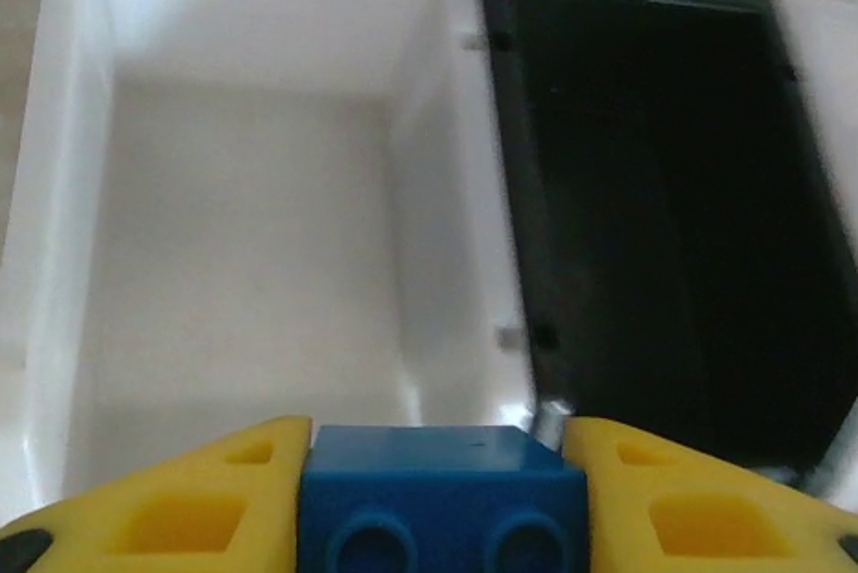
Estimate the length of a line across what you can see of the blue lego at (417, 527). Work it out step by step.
Real size ≈ 2.9 cm
Opposite edges: (299, 527), (588, 527)
Size in pixels = 588 - 299 = 289 px
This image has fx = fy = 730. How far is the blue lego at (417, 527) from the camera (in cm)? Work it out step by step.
Distance from the camera = focal length * real size / size in pixels = 730 * 2.9 / 289 = 7.3 cm
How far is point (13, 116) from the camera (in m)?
0.247
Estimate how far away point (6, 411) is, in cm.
14.7
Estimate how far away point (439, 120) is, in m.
0.229
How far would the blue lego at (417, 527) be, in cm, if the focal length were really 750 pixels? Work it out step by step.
Distance from the camera = focal length * real size / size in pixels = 750 * 2.9 / 289 = 7.5 cm
